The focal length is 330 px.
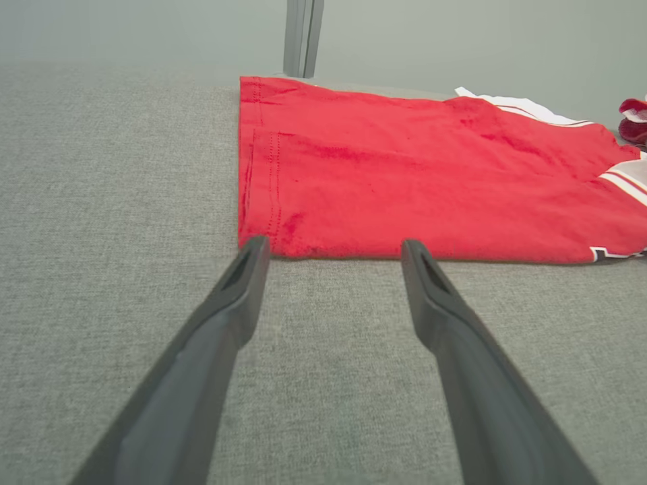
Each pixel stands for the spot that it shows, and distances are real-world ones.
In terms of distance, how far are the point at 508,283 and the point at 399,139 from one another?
0.14m

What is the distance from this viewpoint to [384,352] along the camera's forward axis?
15.5 cm

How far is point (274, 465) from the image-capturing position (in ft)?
0.40

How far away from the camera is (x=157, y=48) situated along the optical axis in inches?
21.46

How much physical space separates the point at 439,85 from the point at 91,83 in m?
0.64

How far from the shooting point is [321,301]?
0.541 ft

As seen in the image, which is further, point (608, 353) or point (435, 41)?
point (435, 41)

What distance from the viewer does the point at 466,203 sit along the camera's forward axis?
0.22 m

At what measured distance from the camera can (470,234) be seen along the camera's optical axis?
198 millimetres

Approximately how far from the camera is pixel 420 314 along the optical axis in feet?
0.27

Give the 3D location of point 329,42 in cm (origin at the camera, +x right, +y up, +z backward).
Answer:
(1.2, 37.5, -59.3)

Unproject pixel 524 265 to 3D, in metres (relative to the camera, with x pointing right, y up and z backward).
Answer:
(0.125, -0.014, -0.202)

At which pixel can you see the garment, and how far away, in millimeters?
(405, 175), 229 millimeters

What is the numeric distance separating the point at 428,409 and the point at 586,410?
84mm

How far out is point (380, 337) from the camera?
6.26 inches

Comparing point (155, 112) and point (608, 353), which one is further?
point (155, 112)

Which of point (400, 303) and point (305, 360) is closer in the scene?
point (305, 360)

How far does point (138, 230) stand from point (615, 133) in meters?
0.57
